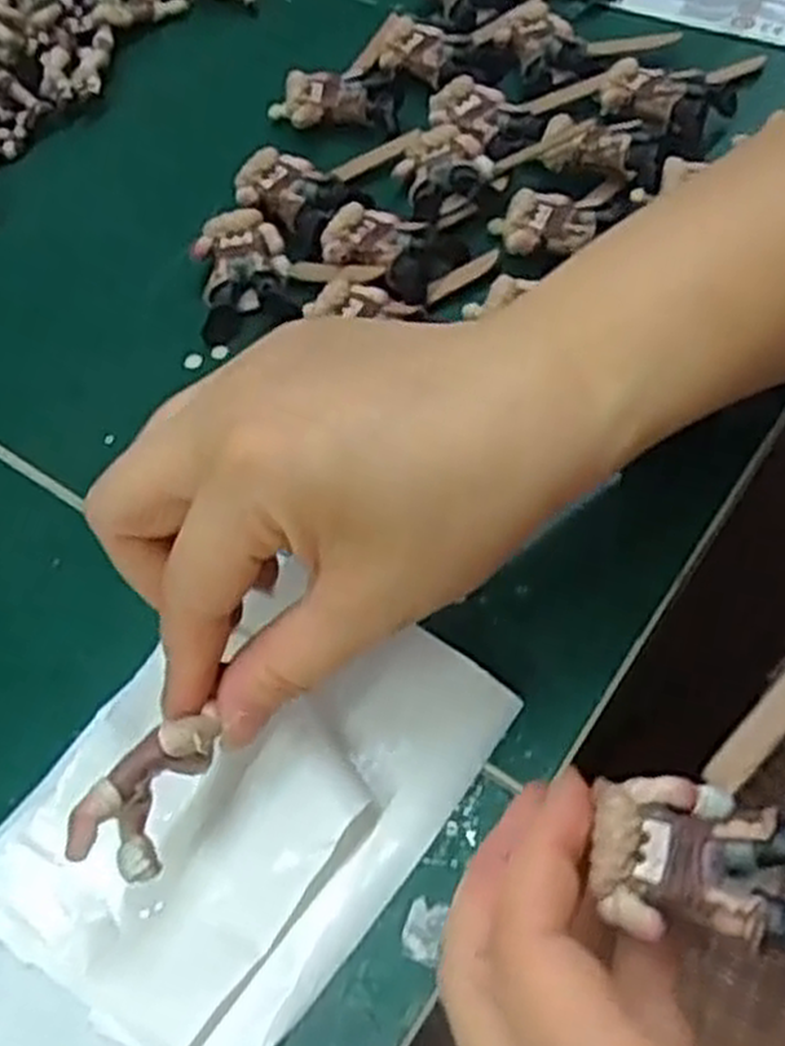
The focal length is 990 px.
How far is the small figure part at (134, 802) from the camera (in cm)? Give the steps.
Edge pixels: (206, 714), (126, 882)
True size ≈ 4.7 cm
Size in the image = sqrt((206 - 126)^2 + (882 - 714)^2) = 186 px
Depth = focal length * true size / size in the image = 990 * 4.7 / 186 = 25.0 cm
